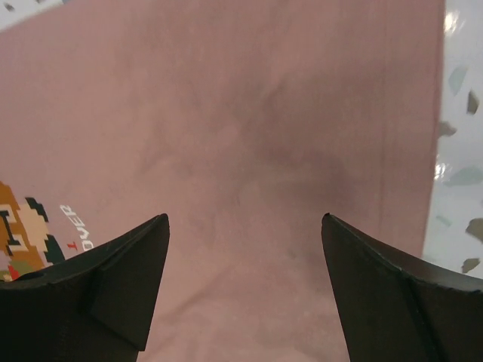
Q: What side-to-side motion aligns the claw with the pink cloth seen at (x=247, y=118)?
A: To be in line with the pink cloth seen at (x=247, y=118), the fingertips should slide 0.1cm to the right.
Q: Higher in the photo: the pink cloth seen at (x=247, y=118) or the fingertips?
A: In the photo, the pink cloth seen at (x=247, y=118) appears higher than the fingertips.
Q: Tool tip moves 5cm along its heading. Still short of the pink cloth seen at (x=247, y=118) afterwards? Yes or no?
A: Yes
